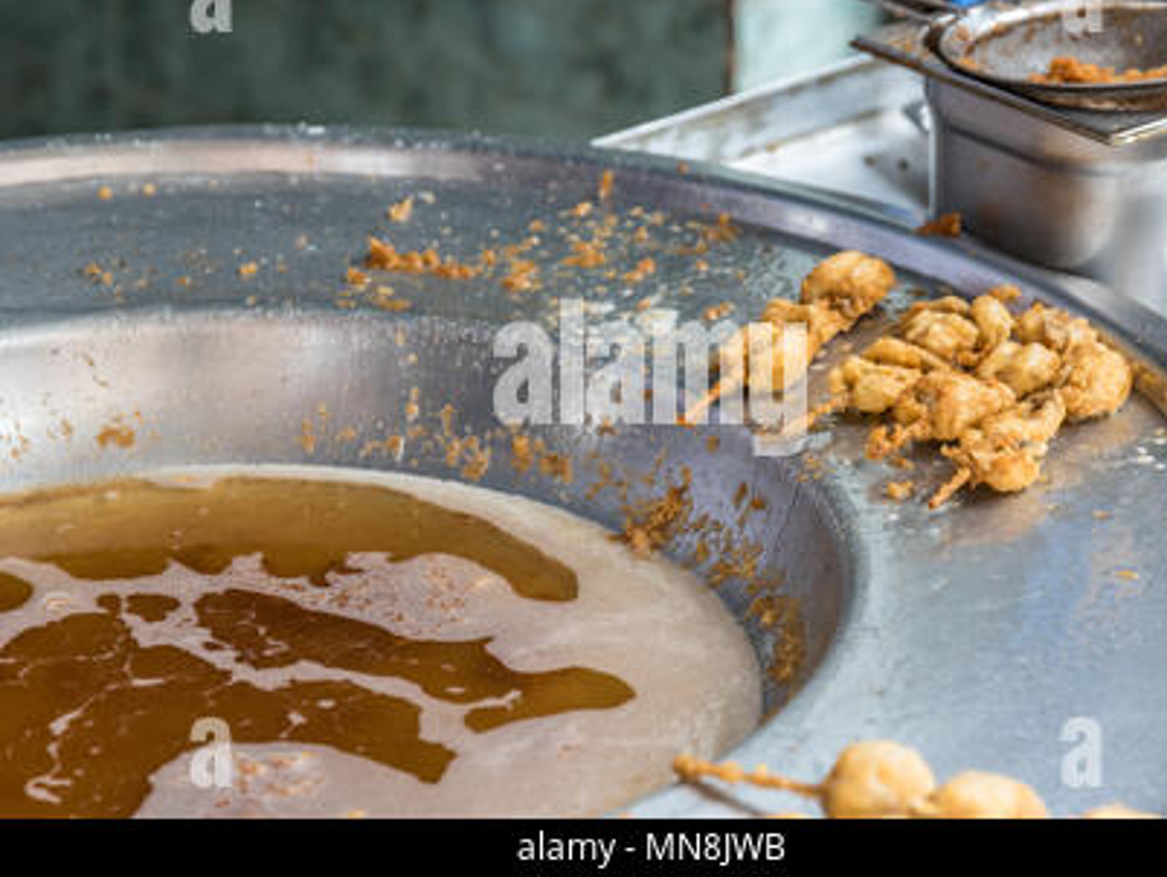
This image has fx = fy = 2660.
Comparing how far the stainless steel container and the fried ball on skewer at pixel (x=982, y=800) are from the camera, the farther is the stainless steel container.
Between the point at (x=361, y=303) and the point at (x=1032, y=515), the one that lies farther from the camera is the point at (x=361, y=303).
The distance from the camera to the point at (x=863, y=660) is 0.926 m.
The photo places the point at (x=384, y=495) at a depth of 1.171 m.
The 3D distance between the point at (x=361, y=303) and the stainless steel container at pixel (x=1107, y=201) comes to 0.330 m.
